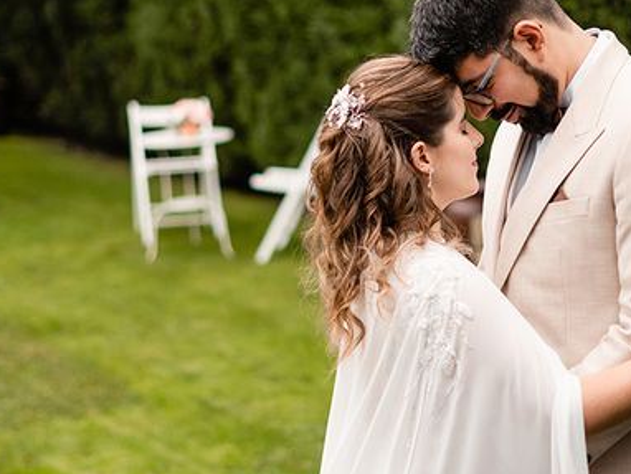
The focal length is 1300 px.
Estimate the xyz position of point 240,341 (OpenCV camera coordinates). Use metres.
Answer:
(-0.44, 0.62, 7.66)

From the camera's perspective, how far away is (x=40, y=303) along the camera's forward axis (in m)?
8.71

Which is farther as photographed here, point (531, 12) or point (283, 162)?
point (283, 162)

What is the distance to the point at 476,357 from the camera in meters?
2.32

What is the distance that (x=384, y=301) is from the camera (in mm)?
2398

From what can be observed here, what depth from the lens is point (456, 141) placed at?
250 cm

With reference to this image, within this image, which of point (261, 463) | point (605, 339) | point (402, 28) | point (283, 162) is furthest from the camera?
point (283, 162)

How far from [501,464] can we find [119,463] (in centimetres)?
363

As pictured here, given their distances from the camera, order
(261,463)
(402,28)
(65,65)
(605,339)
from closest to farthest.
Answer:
(605,339) < (261,463) < (402,28) < (65,65)

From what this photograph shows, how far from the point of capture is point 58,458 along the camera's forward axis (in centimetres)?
581

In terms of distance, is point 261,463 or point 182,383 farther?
point 182,383

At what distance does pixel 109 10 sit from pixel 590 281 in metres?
12.3

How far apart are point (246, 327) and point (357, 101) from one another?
5539 millimetres

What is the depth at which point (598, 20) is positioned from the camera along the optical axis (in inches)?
308

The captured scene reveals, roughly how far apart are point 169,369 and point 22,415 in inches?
40.0

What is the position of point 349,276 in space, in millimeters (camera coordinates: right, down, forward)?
(63, 74, 2436)

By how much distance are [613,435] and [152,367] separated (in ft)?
16.4

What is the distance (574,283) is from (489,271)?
29cm

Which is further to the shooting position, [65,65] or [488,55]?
[65,65]

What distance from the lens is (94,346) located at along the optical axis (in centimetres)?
763

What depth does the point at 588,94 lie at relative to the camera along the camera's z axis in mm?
2529

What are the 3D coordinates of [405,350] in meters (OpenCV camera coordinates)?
(0.16, 0.21, 2.38)

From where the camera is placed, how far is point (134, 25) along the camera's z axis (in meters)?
13.6
